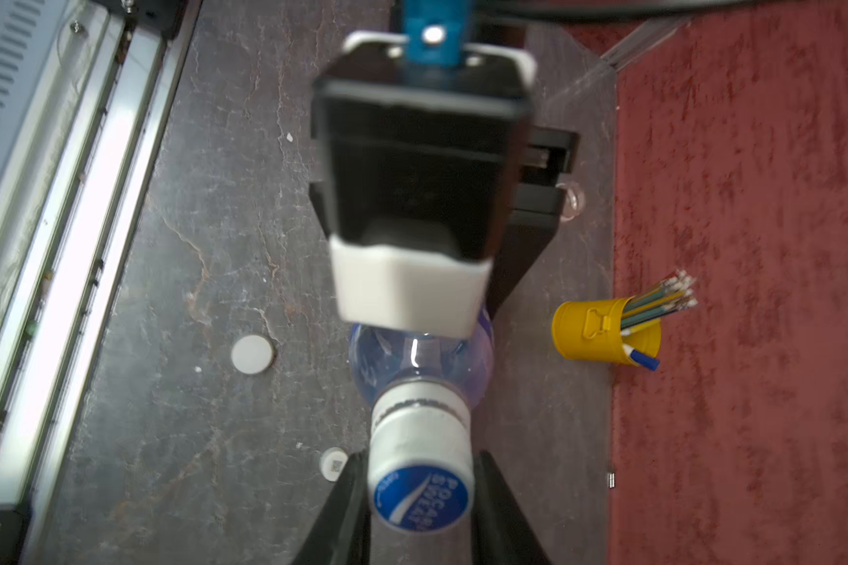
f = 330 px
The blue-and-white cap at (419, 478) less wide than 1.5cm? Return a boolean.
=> false
